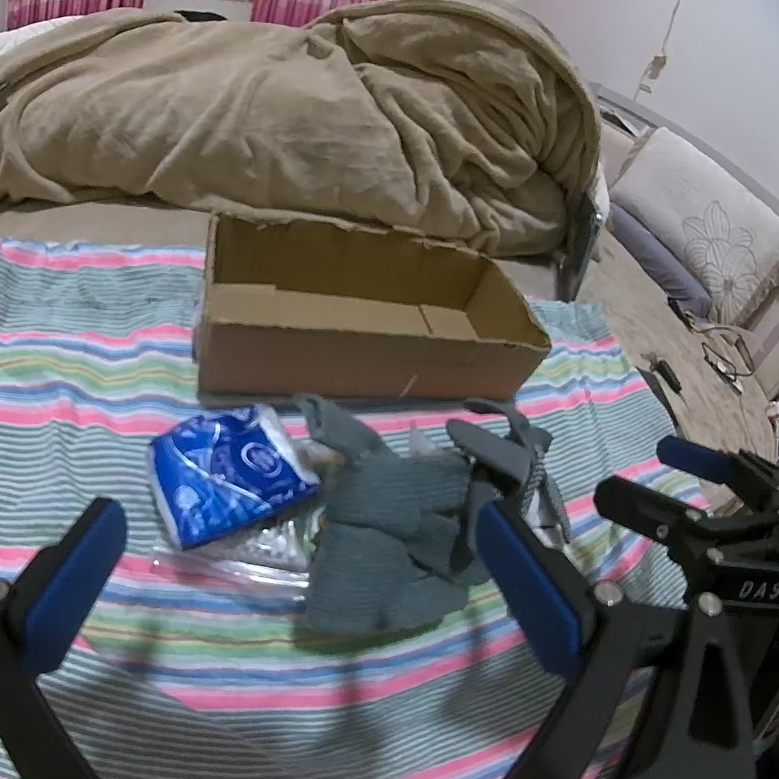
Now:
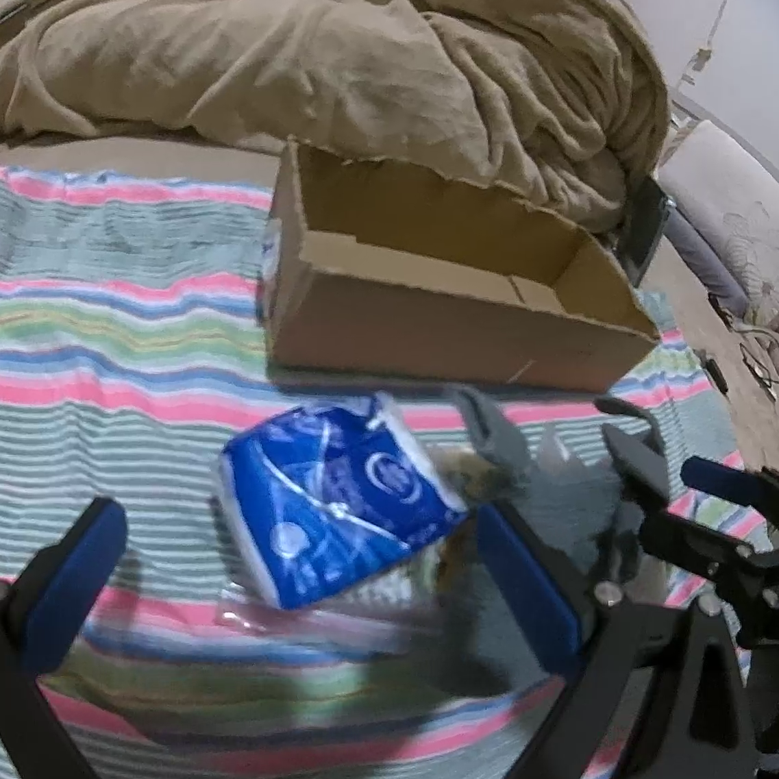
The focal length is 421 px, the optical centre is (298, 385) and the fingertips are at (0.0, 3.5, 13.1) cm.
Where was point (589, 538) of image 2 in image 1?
[439, 511]
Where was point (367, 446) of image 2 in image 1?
[244, 438]
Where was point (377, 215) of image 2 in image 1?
[293, 266]
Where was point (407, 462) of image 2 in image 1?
[273, 449]
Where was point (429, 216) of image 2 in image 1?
[336, 263]
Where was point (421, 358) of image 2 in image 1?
[314, 380]
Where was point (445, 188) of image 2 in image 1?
[349, 238]
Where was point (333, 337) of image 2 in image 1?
[239, 368]
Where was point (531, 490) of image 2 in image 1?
[365, 467]
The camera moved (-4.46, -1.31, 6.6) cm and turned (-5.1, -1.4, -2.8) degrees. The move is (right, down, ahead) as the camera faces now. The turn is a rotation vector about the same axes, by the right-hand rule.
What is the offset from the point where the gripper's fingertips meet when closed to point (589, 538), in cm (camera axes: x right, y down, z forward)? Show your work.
Match in image 1: (439, 511)
Lens distortion: too large to triangulate
Depth ≈ 12.6 cm
Right of the camera ≈ 11.3 cm
Down from the camera ≈ 5.9 cm
From the fingertips = (right, down, depth) − fingertips = (11.3, 5.9, 12.6) − (0.0, 3.5, 13.1) = (11.3, 2.4, -0.5) cm
Between the fingers? no
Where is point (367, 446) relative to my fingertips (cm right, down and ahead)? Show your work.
Match in image 1: (244, 438)
Lens distortion: small
Without the rotation = (244, 438) rotated by (5.1, 1.4, 2.8) degrees = (253, 398)
Shift in x = 253 − 367 = -114 px
Pixels from centre = 253 − 298 = -45 px
Depth = (focal length × move right − pixels from centre × move ahead) / shift = (421 × (-4.46) − (-45) × 6.6) / (-114) = (-1877.66 − (-297)) / (-114) = -1580.66 / (-114) = 13.9 cm
Right of the camera = (x − centre x) × depth / focal length = (367 − 298) × 13.9 / 421 = 2.3 cm
Down from the camera = (y − centre y) × depth / focal length = (446 − 385) × 13.9 / 421 = 2.0 cm
From the fingertips = (right, down, depth) − fingertips = (2.3, 2.0, 13.9) − (0.0, 3.5, 13.1) = (2.3, -1.5, 0.8) cm
Between the fingers? maybe
